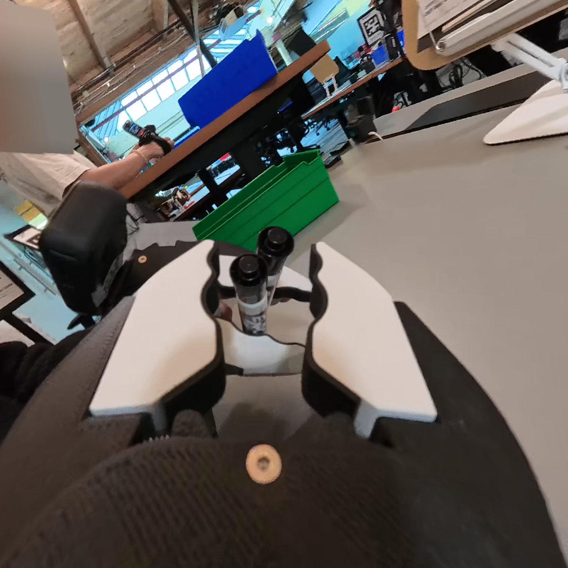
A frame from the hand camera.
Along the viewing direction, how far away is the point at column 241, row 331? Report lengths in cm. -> About 19.8cm.
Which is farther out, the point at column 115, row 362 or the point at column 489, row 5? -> The point at column 489, row 5 is deeper.
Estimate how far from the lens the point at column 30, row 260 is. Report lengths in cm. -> Somewhere near 432.4cm.
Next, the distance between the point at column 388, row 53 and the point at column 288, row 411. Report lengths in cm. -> I get 239.0cm.
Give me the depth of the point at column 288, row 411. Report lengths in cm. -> I'd say 25.5cm.
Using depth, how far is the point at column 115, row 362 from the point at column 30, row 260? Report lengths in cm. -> Roughly 580.7cm.
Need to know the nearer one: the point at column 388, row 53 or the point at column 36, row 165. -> The point at column 36, row 165 is nearer the lens.
